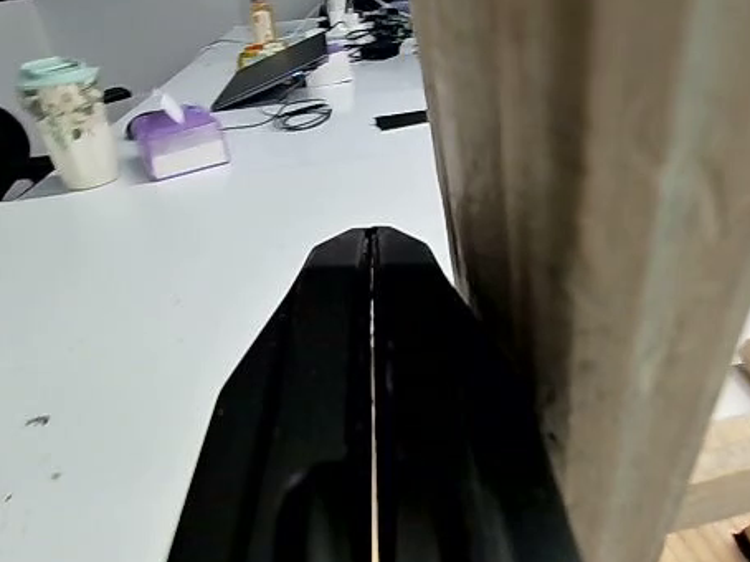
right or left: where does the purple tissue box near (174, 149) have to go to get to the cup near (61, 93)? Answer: left
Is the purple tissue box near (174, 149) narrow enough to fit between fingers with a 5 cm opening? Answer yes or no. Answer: no
